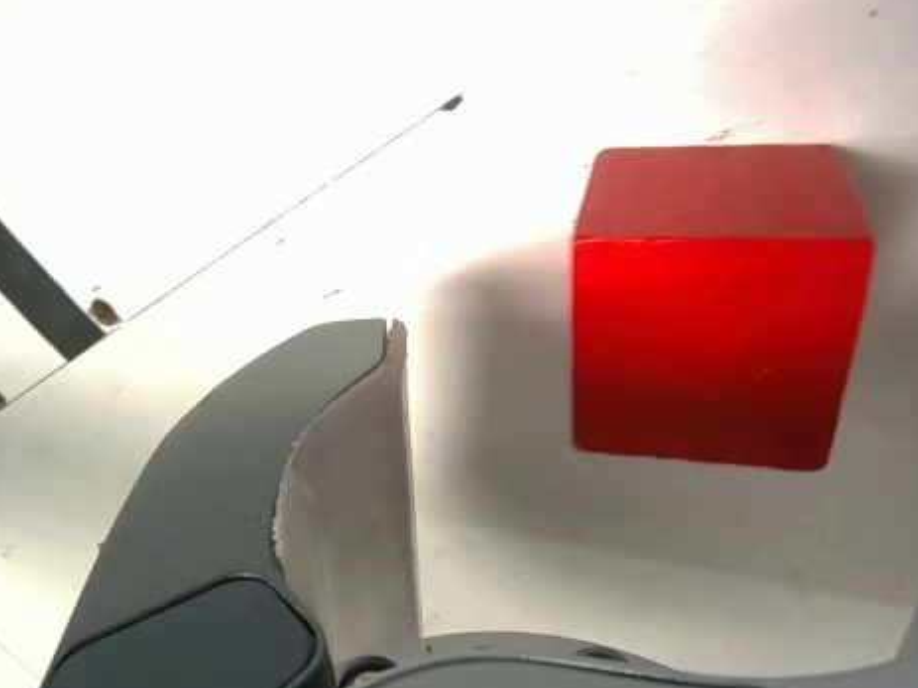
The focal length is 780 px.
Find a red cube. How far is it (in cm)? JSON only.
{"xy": [720, 300], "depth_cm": 10.3}
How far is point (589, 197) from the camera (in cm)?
12.0
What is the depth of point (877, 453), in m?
0.162
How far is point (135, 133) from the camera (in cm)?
17.1
